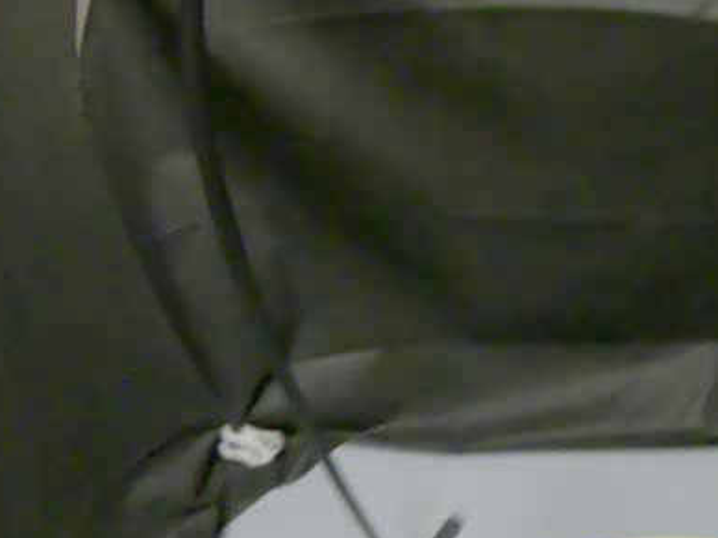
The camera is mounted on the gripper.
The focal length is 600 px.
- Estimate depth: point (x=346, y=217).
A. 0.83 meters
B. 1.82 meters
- A
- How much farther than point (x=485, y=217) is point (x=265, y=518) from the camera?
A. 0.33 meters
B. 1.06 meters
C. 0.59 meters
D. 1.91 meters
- A
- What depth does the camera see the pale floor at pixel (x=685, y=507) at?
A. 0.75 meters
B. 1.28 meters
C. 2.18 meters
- A
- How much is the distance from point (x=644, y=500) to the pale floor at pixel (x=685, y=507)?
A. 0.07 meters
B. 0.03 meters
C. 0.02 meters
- A
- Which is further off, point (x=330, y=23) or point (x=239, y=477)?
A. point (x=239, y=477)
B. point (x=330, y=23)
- A
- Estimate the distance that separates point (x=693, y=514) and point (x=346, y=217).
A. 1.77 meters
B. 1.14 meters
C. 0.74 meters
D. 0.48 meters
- C
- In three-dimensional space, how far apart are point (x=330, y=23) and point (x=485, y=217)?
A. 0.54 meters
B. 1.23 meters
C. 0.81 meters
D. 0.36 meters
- D
